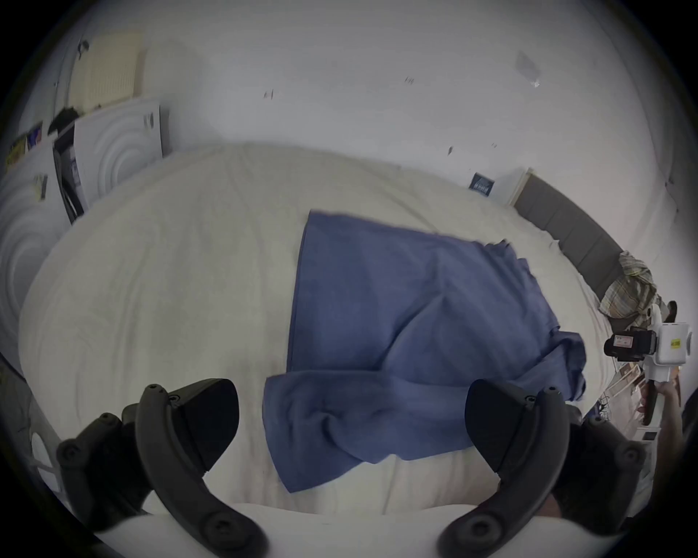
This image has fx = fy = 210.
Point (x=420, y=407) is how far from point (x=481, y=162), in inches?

roughly 52.2 in

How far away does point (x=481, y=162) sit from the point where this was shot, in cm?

roughly 93.7 cm

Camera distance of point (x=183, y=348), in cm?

roughly 16.8 cm

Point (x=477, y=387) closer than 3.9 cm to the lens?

nope

